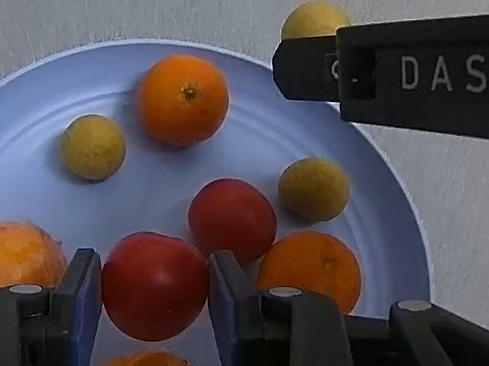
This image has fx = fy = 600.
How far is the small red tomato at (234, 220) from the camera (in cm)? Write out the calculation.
Actual size ≈ 3.5 cm
Edge pixels: (191, 204), (275, 236)
Apparent size = √((275 - 191)² + (236 - 204)²) = 90 px
Depth = focal length · actual size / apparent size = 600 · 3.5 / 90 = 23.3 cm
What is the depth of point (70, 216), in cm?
23.4
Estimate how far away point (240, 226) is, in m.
0.218
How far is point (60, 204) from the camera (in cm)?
23.6
